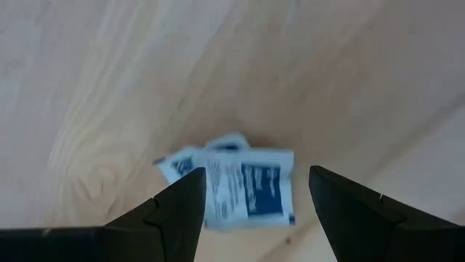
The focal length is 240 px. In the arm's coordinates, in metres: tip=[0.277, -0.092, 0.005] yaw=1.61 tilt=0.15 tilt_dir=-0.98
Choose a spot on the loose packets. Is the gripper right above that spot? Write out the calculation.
Loose packets: at (236, 185)
Spot straight below the gripper: (256, 169)
Offset right in the image ≈ -0.009 m
Offset up in the image ≈ -0.010 m
Image right, in the arm's axes = (cos(yaw), sin(yaw)) = (cos(1.61), sin(1.61)) = (-0.039, 0.999)
Image up, in the arm's axes = (-sin(yaw), cos(yaw)) = (-0.999, -0.039)
Move = offset right × image right + offset up × image up = -0.009 × (-0.039, 0.999) + (-0.010) × (-0.999, -0.039) = (0.010, -0.009) m
New position = tip + move = (0.277, -0.092) + (0.010, -0.009) = (0.287, -0.101) m
Length of the move = √(0.010² + (-0.009)²) = 0.013 m
Lined up (within 0.02 m)? 0.013 < 0.02, so yes
